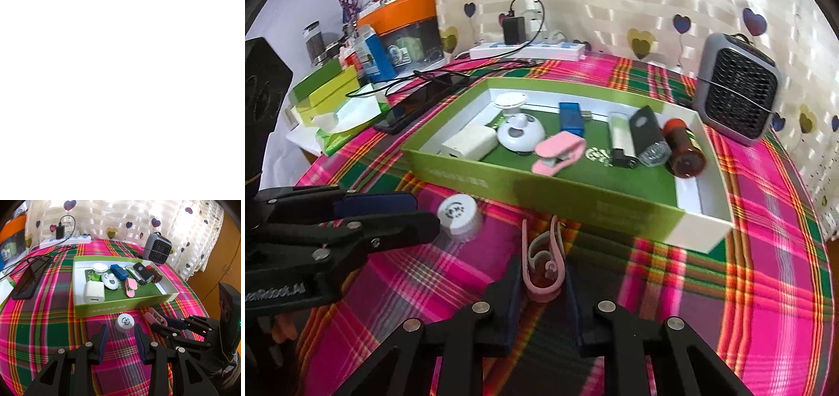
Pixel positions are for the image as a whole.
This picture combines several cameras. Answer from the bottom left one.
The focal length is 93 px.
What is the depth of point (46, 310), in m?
0.12
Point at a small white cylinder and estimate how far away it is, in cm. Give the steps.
Position in the image: (124, 323)
Edge pixels: (117, 330), (131, 315)
Size in the image = √((131 − 117)² + (330 − 315)²) = 21 px
True size ≈ 3.1 cm
Distance = focal length × true size / size in the image = 93 × 3.1 / 21 = 13.7 cm
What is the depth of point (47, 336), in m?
0.10
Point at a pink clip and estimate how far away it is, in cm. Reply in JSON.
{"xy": [130, 289], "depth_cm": 18.5}
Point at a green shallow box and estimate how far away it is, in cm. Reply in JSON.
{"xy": [120, 308], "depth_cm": 15.4}
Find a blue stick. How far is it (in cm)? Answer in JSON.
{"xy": [119, 271], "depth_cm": 21.4}
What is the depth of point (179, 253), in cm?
58.0
